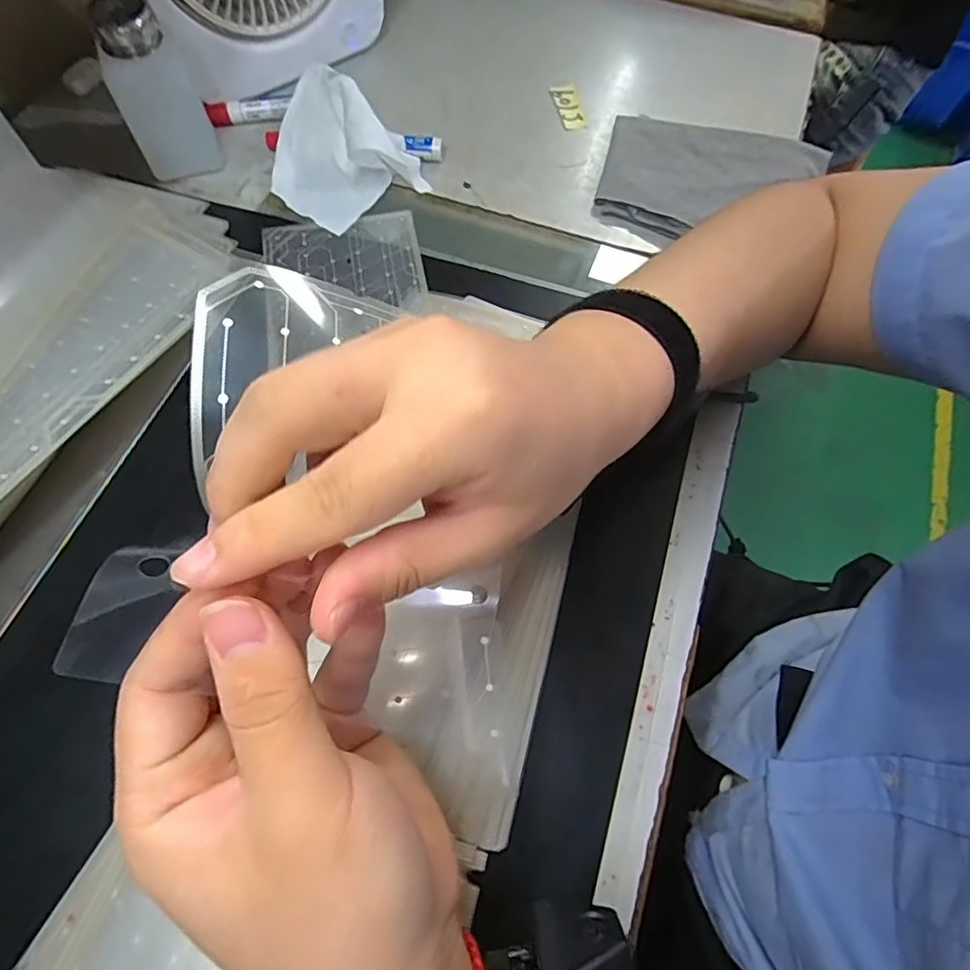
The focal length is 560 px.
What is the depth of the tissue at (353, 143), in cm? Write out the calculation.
Edge pixels: (316, 66), (423, 193)
Actual size: about 12.5 cm
Apparent size = sqrt((423 - 316)^2 + (193 - 66)^2) = 166 px
Distance = focal length * actual size / apparent size = 560 * 12.5 / 166 = 42.2 cm
